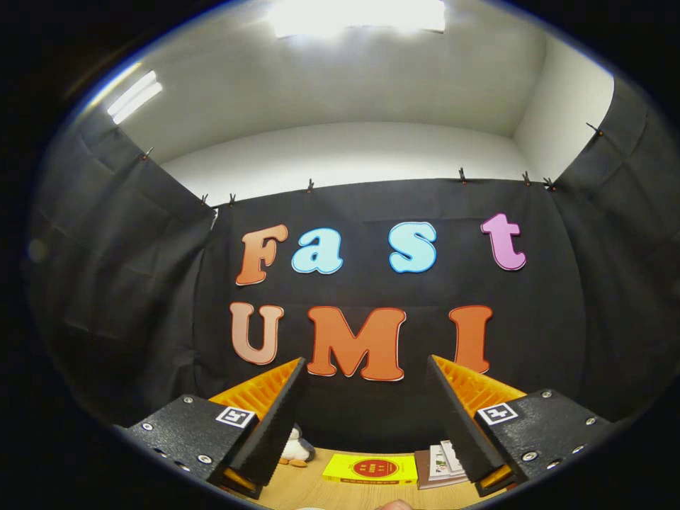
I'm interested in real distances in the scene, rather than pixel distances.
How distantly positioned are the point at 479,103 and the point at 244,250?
2.583 m

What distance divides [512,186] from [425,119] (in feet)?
5.310

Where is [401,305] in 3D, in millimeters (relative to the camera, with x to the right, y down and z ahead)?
(224, 212, 806)

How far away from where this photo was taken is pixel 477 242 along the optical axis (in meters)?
0.831

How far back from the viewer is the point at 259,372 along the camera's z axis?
2.781 feet

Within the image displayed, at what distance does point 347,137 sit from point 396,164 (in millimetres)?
639

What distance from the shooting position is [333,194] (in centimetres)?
118.3

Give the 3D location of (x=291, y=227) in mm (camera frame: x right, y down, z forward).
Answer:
(-246, -162, 1146)

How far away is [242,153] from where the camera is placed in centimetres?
215.2

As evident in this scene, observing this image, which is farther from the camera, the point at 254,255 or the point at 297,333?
the point at 254,255

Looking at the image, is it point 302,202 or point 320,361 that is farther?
point 302,202

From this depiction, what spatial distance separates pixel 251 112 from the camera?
6.354 feet

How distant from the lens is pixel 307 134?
82.98 inches

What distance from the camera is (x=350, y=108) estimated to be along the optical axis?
1921 mm

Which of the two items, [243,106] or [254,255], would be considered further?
[243,106]

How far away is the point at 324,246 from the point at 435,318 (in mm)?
579

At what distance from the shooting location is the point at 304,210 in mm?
1179
